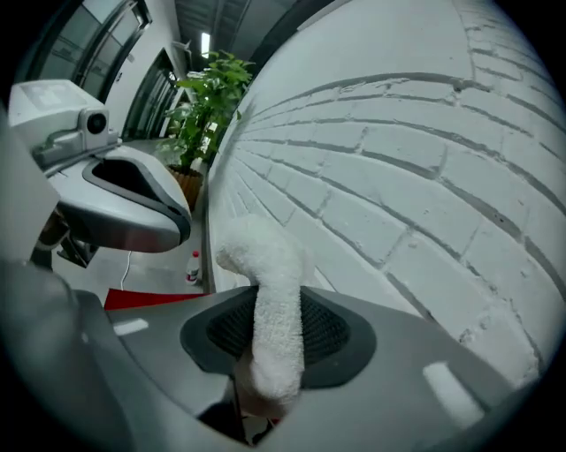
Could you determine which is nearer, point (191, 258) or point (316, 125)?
point (316, 125)

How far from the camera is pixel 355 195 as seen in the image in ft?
0.577

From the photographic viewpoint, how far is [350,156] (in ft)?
0.623

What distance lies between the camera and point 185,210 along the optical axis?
7.0 cm

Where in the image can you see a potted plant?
[208, 96]

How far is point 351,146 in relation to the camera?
0.190 metres

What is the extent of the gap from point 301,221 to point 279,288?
0.179 meters

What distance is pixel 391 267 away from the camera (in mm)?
124

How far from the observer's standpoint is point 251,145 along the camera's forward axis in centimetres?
61.6

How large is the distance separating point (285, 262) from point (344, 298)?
48 millimetres

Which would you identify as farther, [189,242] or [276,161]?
[189,242]

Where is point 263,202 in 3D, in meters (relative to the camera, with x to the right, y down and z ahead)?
(-0.051, -0.058, 0.382)

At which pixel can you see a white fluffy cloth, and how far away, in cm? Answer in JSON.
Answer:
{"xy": [272, 304], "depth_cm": 8.0}

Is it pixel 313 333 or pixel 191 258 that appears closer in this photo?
pixel 313 333

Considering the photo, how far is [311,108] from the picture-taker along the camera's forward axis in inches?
11.47

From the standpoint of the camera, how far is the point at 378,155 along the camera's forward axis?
154 mm

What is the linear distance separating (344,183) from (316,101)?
0.923 ft

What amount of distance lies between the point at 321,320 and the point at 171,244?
99 mm

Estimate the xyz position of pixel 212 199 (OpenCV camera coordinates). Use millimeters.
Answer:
(-643, -212, 1157)
